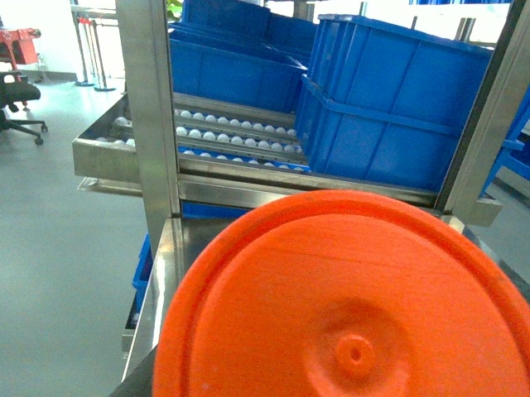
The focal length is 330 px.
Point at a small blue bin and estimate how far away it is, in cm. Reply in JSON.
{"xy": [370, 64], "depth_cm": 65.9}
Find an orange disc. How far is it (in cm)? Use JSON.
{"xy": [332, 293], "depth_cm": 7.6}
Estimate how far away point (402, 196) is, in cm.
76.1
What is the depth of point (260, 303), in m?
0.075
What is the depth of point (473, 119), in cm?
64.7
